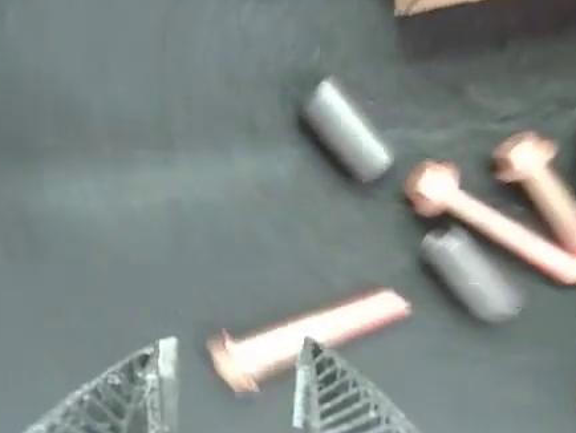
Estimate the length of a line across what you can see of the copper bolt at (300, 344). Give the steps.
Actual size ≈ 7.3 cm
Edges: (215, 367), (404, 318)
Size in the image = √((404 - 215)² + (367 - 318)²) = 195 px
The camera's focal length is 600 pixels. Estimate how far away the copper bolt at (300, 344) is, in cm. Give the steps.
Distance from the camera = focal length × actual size / size in the image = 600 × 7.3 / 195 = 22.5 cm
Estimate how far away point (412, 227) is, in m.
0.216
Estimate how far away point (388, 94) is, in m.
0.204
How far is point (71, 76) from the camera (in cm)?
20.3
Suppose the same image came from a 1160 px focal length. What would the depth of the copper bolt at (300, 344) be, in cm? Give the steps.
Distance from the camera = focal length × actual size / size in the image = 1160 × 7.3 / 195 = 43.4 cm
